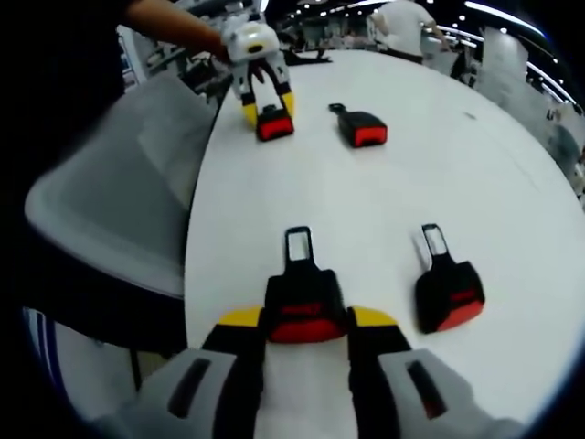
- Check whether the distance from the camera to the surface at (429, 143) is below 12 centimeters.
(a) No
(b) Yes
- (a) No
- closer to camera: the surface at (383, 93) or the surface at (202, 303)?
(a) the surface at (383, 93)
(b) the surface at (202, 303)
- (b) the surface at (202, 303)
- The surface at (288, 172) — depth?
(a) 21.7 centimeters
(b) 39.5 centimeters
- (a) 21.7 centimeters
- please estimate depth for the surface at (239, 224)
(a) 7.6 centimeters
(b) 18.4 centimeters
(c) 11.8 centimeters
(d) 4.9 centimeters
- (b) 18.4 centimeters
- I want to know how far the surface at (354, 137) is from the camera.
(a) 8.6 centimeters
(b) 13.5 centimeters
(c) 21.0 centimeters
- (c) 21.0 centimeters
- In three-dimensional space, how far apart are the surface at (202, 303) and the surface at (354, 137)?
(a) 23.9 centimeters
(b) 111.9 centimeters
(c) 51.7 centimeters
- (a) 23.9 centimeters
